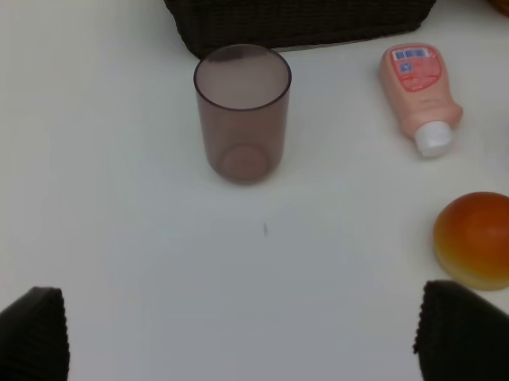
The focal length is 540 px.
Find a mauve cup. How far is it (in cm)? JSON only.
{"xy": [242, 113], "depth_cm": 35.8}
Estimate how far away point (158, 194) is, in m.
0.433
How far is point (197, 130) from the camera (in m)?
0.473
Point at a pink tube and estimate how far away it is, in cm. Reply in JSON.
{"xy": [419, 94], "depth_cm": 44.4}
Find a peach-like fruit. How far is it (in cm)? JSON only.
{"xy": [474, 238], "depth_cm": 35.0}
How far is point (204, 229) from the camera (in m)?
0.412
